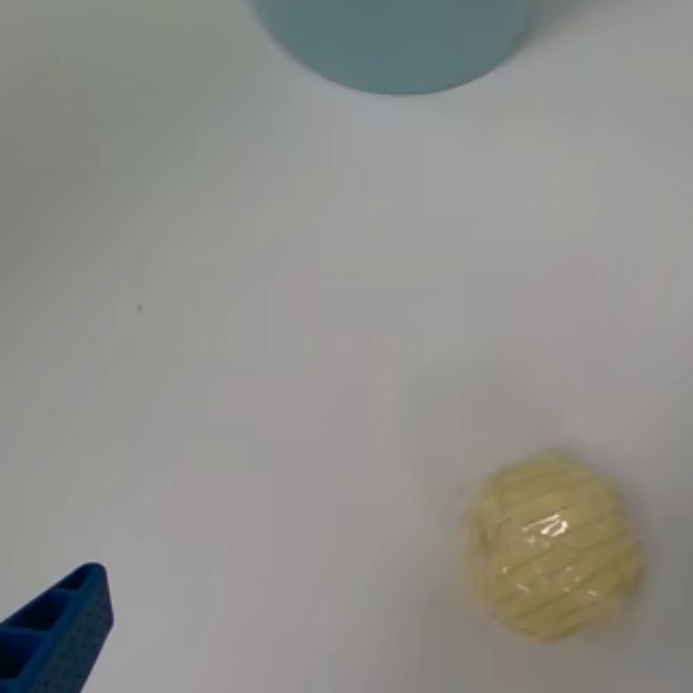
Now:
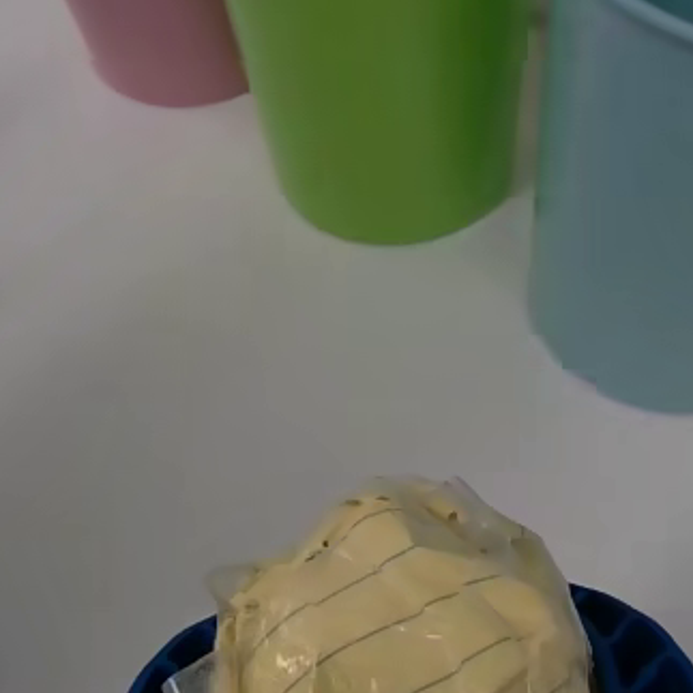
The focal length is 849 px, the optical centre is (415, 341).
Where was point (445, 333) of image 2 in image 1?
[159, 20]
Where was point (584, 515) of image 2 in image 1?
[300, 198]
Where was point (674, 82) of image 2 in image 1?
out of view
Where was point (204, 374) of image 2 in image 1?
out of view
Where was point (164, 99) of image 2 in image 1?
out of view
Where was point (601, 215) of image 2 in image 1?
out of view
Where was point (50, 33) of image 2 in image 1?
out of view
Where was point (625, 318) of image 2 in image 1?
out of view
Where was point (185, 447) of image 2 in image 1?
out of view
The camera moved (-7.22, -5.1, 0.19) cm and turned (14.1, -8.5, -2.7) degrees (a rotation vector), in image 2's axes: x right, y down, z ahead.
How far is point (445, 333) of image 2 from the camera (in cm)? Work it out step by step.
Match in image 1: (159, 20)
Lens distortion: small
Without the rotation = (159, 20) rotated by (-14.1, 8.5, 2.7) degrees = (312, 241)
Parallax in x = 312 - 445 = -133 px
Pixels from centre = 312 - 415 = -103 px
Depth = (focal length · move right - pixels from centre · move ahead) / parallax = (849 · (-7.22) - (-103) · 0.19) / (-133) = (-6129.78 - (-19.57)) / (-133) = -6110.21 / (-133) = 45.9 cm
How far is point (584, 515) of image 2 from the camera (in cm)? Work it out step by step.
Match in image 1: (300, 198)
Lens distortion: small
Without the rotation = (300, 198) rotated by (-14.1, 8.5, 2.7) degrees = (430, 407)
Parallax in x = 430 - 584 = -154 px
Pixels from centre = 430 - 415 = 15 px
Depth = (focal length · move right - pixels from centre · move ahead) / parallax = (849 · (-7.22) - 15 · 0.19) / (-154) = (-6129.78 - 2.85) / (-154) = -6132.63 / (-154) = 39.8 cm
